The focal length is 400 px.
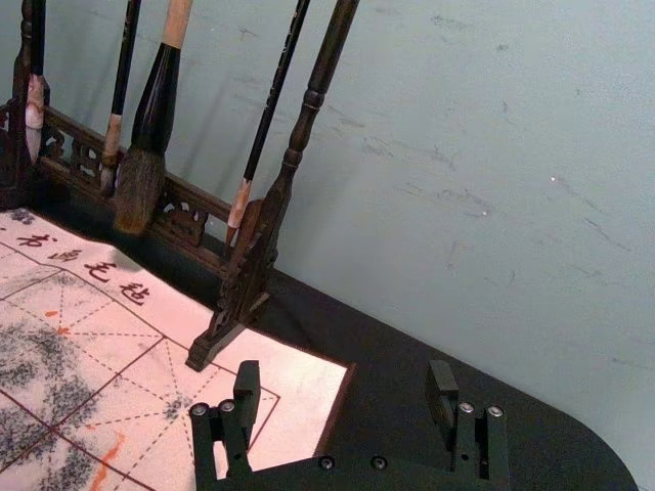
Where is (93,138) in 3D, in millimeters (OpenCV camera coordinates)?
(-189, -87, 326)

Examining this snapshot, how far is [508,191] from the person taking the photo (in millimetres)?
362

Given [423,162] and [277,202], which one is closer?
[277,202]

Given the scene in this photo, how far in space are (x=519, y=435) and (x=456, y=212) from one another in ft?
0.677

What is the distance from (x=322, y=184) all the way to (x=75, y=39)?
1.061 feet

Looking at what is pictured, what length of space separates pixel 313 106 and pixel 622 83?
0.833 feet

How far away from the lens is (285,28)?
37.7 cm

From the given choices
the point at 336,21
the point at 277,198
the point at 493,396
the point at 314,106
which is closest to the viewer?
the point at 336,21

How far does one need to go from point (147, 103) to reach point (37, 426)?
0.205m

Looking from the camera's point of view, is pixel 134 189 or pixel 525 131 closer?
pixel 134 189

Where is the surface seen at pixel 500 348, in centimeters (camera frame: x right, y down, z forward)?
(17.8, 10.4, 40.6)

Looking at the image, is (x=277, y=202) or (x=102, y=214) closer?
(x=277, y=202)

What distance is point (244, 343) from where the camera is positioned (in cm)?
33.1

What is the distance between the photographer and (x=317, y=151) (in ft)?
1.311

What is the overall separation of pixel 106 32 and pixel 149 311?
31.7 centimetres

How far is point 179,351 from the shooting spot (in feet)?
0.992

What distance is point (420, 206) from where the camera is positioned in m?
0.387

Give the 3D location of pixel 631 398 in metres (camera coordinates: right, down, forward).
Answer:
(0.296, 0.148, 0.385)

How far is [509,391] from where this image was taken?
0.402 meters

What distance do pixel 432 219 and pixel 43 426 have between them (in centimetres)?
33.3

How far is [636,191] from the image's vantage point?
33.5 centimetres

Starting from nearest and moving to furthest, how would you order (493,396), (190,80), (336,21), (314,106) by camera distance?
(336,21) → (314,106) → (493,396) → (190,80)

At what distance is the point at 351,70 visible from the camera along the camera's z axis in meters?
0.370
